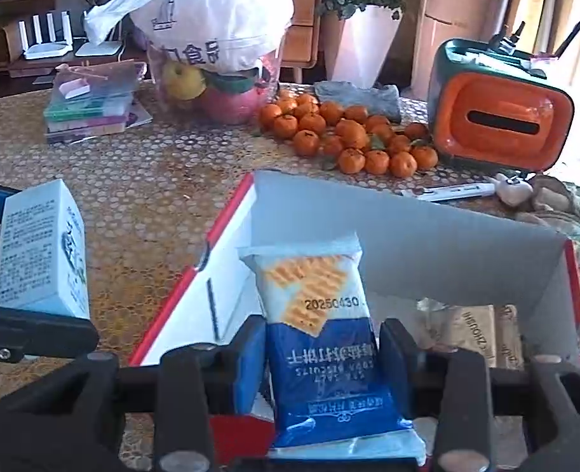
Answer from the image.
- What's the straight distance from point (157, 388) over to the blue cracker packet at pixel (321, 342)?
- 7.0 cm.
